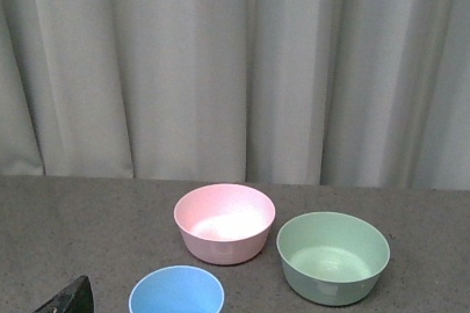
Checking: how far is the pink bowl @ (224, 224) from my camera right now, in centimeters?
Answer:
60.3cm
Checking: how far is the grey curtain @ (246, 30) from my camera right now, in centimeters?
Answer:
60.8cm
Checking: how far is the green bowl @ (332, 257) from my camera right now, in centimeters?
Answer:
54.1cm
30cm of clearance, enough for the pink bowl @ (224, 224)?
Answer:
Yes
